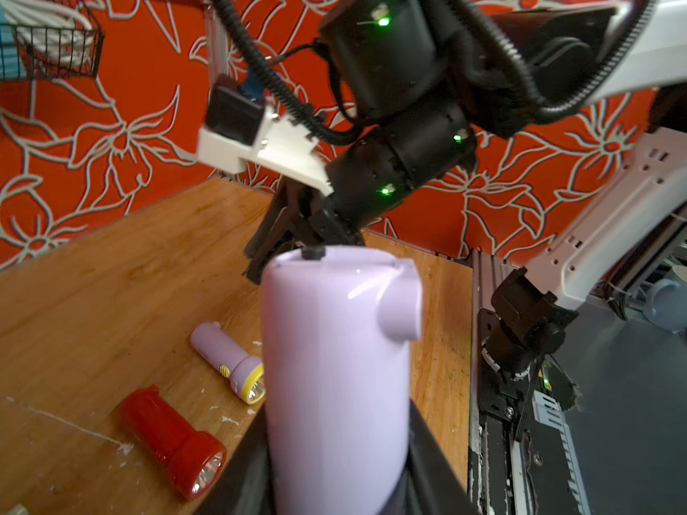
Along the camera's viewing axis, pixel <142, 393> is 315 millimetres out.
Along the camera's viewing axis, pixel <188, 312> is 442 millimetres out.
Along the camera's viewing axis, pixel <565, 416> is 412 millimetres out.
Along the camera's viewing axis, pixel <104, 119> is 522 millimetres out.
